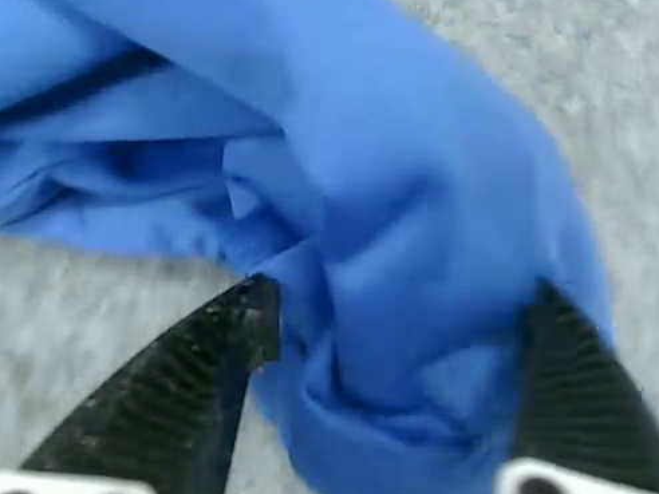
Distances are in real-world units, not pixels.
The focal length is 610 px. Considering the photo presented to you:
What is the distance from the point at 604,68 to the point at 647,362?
10.3 cm

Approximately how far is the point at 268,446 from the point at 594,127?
14.2 cm

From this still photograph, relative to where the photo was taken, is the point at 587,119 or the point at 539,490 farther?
the point at 587,119

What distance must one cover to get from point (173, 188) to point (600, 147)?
0.459 feet

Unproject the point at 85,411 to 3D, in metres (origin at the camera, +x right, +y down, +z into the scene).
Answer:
(-0.037, 0.025, 0.092)

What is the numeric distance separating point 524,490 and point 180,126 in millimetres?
99

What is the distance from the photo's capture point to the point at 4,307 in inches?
5.84

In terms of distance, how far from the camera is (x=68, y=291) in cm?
15.3

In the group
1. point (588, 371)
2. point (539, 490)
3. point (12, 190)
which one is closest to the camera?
point (539, 490)

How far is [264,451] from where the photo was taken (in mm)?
174

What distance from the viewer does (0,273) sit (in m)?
0.148

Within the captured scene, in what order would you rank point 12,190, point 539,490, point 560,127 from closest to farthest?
point 539,490 < point 12,190 < point 560,127

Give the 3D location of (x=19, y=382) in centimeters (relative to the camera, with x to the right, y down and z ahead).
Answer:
(-7.6, 3.3, 15.1)

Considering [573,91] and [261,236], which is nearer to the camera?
[261,236]

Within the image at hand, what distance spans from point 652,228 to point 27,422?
202 millimetres

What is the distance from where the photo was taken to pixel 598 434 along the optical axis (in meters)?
0.089

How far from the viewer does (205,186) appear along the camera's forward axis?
14.3 cm

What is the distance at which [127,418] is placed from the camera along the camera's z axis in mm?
92

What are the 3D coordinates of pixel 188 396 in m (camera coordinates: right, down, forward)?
(-0.023, 0.024, 0.098)

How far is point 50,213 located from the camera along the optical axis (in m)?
0.138

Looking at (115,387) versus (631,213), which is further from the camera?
(631,213)

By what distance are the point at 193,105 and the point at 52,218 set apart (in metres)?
0.042

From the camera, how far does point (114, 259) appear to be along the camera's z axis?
156 millimetres
